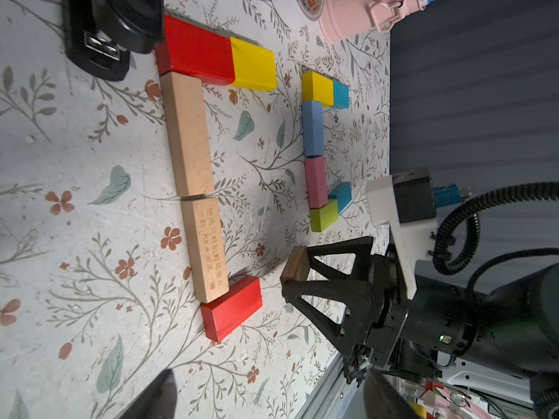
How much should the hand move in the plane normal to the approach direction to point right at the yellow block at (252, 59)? 14 mm left, 111 mm up.
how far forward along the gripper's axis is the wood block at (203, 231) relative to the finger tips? 113 mm.
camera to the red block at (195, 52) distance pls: 180 mm.
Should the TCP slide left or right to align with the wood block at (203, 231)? Left.
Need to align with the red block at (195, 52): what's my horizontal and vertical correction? 50 mm left, 111 mm up.
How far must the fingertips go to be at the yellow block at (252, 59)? 231 mm.
